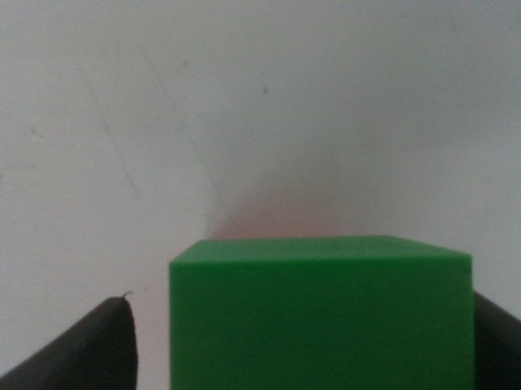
**Question:** Quick sanity check: is the green cube @ (320, 316) closer than 6 cm to the end effector tips?
A: Yes
B: No
**Answer:** A: Yes

